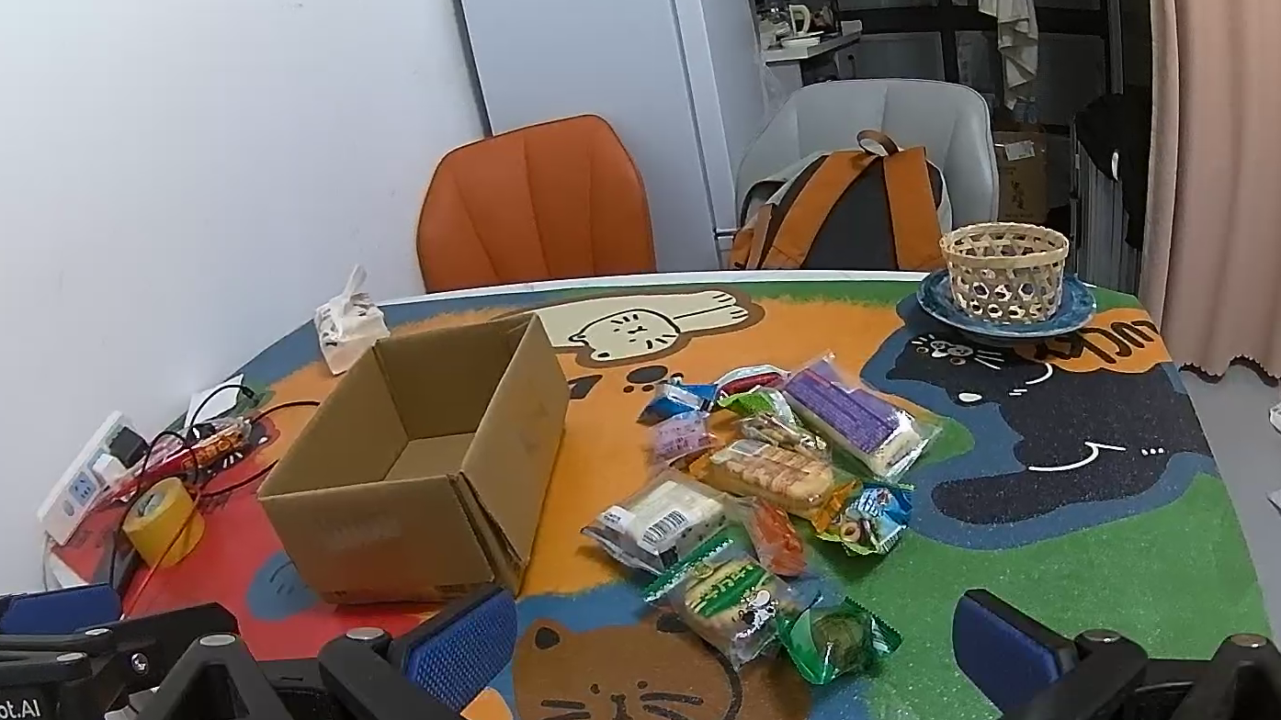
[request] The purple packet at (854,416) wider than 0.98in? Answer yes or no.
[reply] Yes
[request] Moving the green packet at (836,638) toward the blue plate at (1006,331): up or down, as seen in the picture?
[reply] Up
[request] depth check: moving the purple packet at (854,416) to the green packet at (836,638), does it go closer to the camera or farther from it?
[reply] Closer
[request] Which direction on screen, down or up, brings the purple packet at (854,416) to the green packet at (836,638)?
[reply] Down
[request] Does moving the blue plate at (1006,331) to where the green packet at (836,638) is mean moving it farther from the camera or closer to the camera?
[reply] Closer
